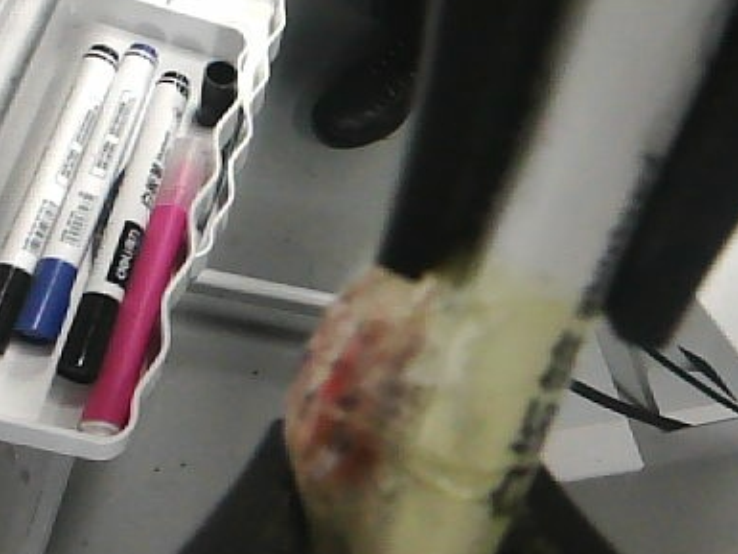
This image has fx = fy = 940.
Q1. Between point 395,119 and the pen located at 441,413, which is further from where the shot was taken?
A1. point 395,119

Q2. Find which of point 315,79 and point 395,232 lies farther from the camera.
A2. point 315,79

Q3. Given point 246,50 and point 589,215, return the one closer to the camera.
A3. point 589,215

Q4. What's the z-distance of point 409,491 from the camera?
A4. 3.3 inches

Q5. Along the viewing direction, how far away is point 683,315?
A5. 3.6 inches

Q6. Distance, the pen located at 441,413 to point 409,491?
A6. 0.3 inches

